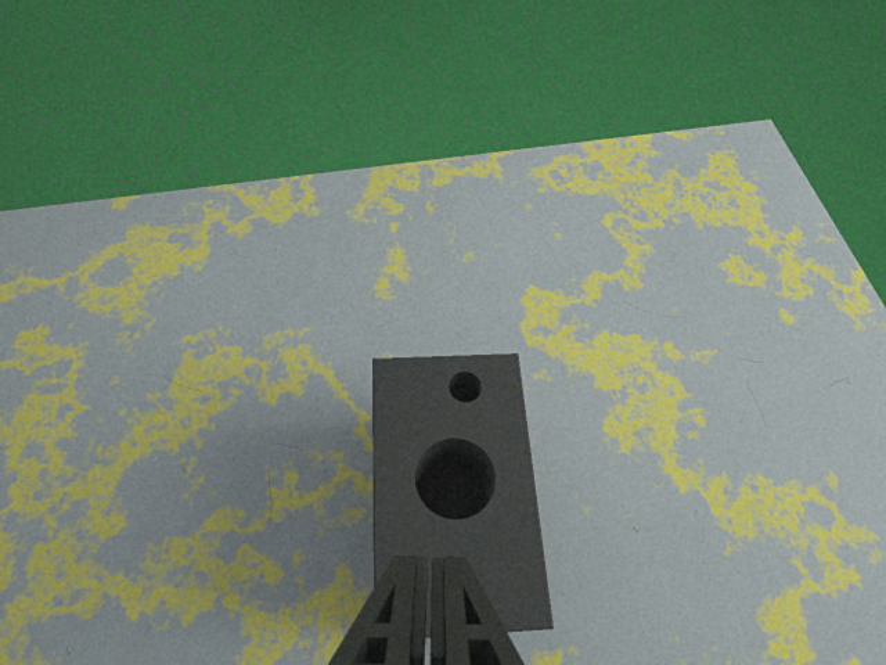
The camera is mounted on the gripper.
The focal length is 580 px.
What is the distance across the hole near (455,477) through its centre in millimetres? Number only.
21

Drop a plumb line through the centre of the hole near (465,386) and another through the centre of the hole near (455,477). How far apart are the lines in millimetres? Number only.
25

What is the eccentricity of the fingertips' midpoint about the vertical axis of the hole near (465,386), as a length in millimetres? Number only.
54

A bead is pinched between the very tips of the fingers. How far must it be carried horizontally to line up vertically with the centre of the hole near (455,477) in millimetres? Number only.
29

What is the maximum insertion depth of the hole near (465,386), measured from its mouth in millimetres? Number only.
13

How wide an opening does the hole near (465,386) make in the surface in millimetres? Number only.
9

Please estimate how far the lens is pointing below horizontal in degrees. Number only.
63

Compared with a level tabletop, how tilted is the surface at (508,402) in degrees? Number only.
0

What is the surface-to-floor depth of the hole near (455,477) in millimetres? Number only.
25

